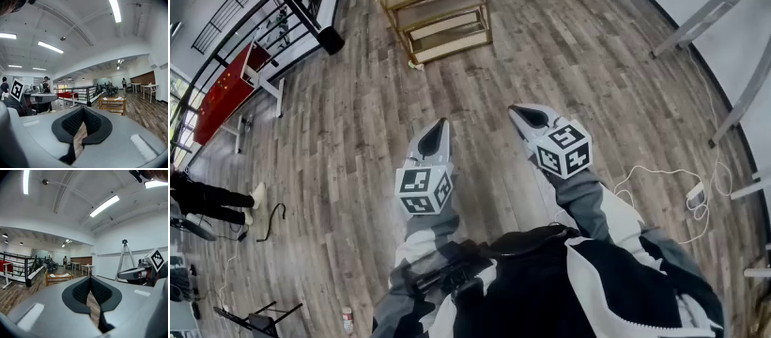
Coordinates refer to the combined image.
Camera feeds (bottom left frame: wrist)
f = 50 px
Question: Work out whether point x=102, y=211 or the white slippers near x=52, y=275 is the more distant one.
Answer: Point x=102, y=211.

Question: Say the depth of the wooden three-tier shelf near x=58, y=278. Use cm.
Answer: 107 cm.

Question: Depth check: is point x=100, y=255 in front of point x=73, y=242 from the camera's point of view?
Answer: Yep.

